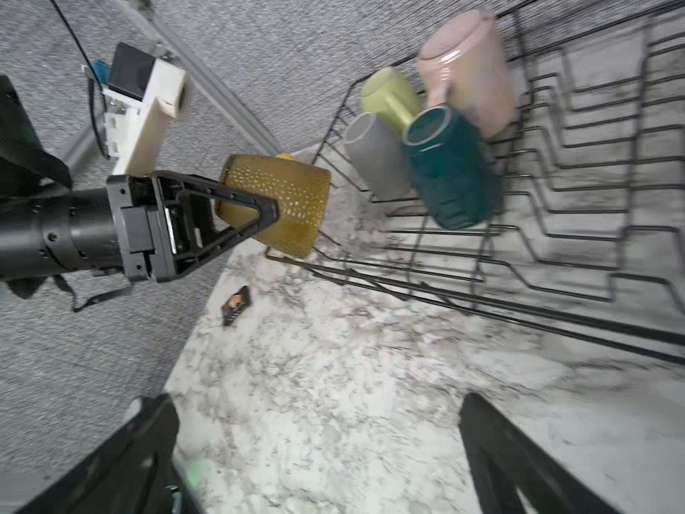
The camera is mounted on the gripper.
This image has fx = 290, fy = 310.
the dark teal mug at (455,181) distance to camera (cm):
27.2
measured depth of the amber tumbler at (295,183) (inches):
8.6
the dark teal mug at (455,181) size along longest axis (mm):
121
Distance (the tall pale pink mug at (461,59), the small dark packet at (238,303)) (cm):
54.4
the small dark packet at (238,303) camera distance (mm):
625
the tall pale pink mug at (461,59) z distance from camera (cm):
29.8
